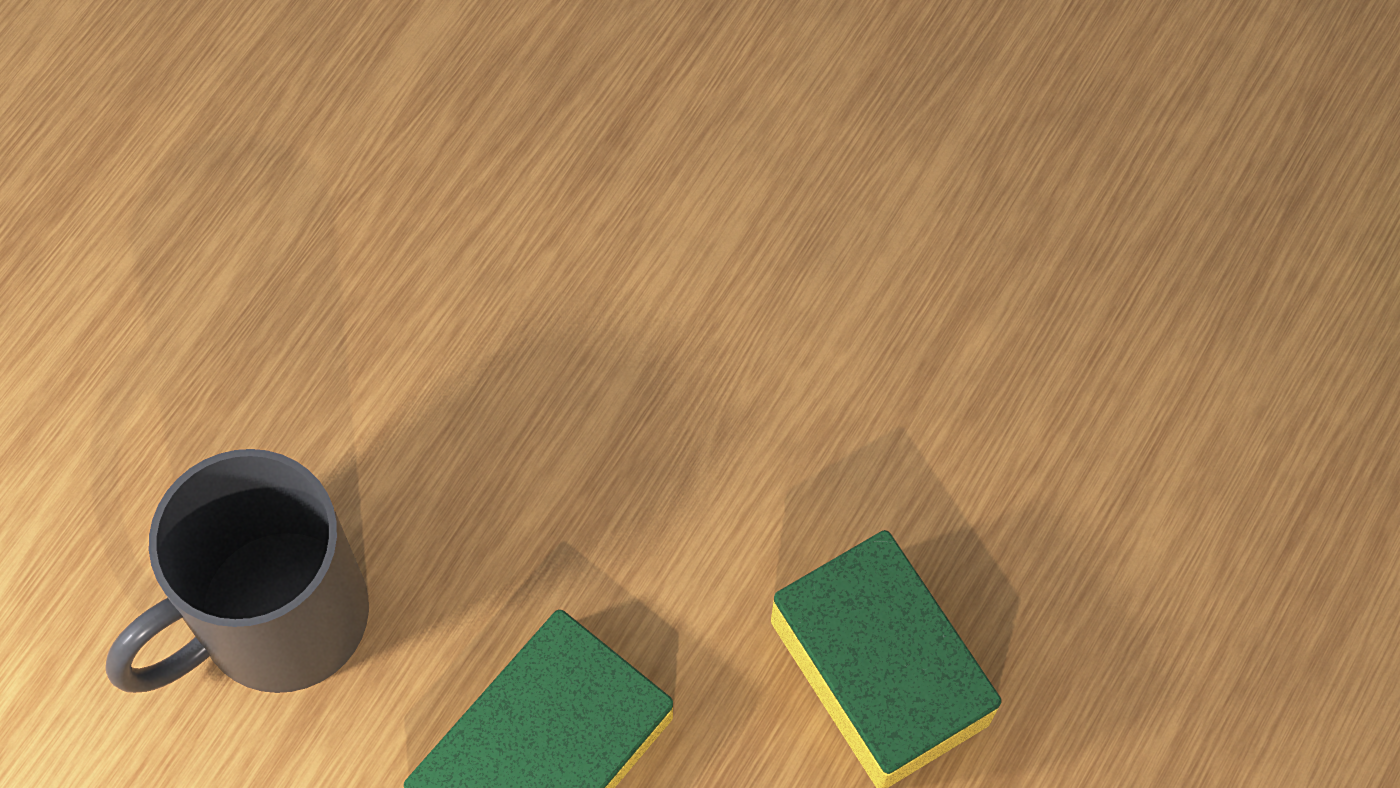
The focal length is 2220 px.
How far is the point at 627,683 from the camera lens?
909 mm

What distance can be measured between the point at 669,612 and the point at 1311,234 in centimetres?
34.5

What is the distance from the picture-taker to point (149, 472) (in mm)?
969

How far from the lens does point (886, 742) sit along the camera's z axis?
0.89 metres

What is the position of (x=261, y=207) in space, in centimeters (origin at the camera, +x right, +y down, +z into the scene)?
(-20.1, -8.6, 101.9)

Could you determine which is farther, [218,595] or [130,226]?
[130,226]

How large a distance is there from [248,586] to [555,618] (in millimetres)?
135

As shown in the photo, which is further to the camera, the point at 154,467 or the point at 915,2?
the point at 915,2

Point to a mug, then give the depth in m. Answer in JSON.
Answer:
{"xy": [245, 567], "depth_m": 0.949}

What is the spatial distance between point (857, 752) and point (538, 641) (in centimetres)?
13.9

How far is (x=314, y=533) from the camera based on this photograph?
0.95 metres

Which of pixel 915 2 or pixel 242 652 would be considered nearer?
pixel 242 652

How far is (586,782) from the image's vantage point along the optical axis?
0.89 metres

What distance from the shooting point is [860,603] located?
2.989 ft

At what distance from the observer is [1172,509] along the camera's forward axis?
96.8 centimetres

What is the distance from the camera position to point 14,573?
0.95 metres

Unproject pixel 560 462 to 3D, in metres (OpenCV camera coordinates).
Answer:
(-0.061, 0.030, 0.973)

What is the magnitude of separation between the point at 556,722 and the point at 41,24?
16.86 inches
